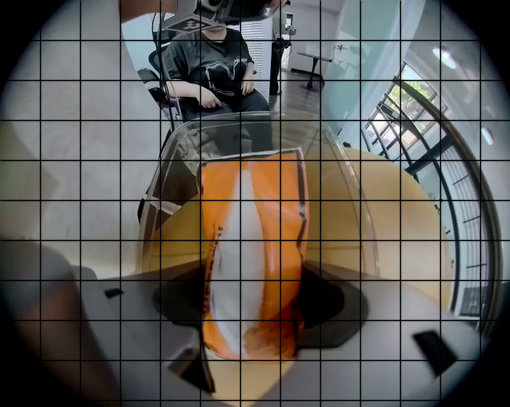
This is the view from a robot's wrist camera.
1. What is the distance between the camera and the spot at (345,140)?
1099 millimeters
